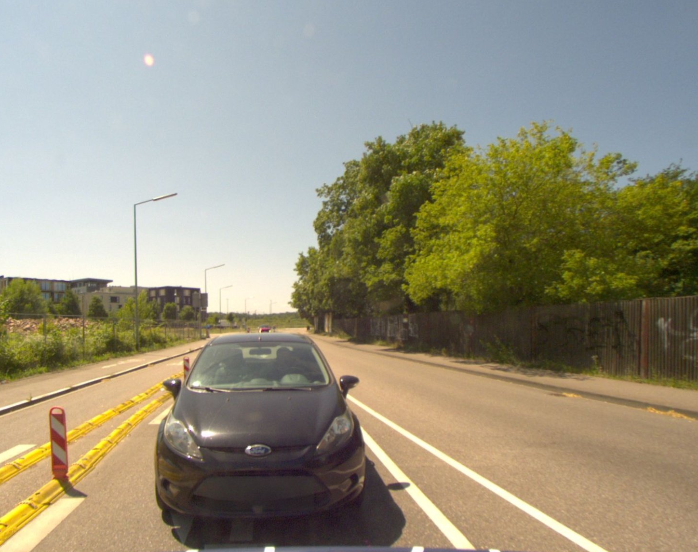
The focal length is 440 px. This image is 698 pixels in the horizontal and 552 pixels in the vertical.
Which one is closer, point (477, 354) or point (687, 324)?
point (687, 324)

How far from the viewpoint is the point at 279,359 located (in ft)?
14.6

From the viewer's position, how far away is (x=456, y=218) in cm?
1668

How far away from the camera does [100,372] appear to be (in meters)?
13.9

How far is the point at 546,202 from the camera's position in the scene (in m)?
15.8

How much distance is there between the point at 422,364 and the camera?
60.2 ft

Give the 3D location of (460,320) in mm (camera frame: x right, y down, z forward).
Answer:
(4756, 2103, 20992)

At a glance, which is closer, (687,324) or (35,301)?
(687,324)

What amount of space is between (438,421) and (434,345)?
619 inches

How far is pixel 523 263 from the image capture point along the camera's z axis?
666 inches

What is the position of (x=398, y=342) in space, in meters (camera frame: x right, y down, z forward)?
(2.79, 4.16, 27.55)

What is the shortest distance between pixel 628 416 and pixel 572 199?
378 inches

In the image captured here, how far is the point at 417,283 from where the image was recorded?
18577 millimetres

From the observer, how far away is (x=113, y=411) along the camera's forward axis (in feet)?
25.2

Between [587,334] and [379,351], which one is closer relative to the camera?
[587,334]

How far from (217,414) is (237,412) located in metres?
0.18

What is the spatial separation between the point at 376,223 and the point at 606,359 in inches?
521

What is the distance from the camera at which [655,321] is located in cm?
1209

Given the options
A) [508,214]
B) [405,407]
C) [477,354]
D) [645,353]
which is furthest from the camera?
[477,354]

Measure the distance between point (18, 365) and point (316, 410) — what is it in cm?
1301

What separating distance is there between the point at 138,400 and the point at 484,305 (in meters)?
13.3

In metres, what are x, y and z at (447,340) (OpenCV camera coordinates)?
(4.43, 3.16, 21.96)

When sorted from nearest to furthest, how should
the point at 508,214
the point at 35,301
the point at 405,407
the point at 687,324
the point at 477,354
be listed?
the point at 405,407 < the point at 687,324 < the point at 508,214 < the point at 477,354 < the point at 35,301
